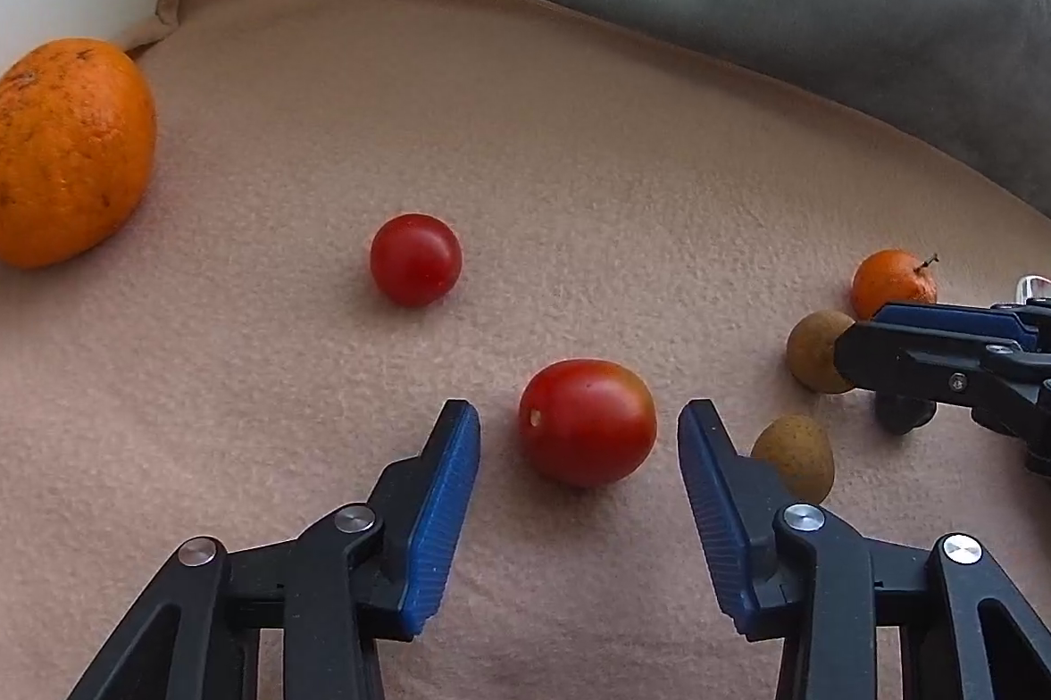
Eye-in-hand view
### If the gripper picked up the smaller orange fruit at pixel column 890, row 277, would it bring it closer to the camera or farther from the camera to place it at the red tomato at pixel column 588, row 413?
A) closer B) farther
A)

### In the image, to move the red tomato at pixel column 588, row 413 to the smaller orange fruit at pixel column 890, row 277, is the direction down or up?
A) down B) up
B)

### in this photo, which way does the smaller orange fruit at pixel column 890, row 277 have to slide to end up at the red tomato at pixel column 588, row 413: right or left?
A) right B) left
B)

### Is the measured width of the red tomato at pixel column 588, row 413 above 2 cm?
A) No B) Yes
B)

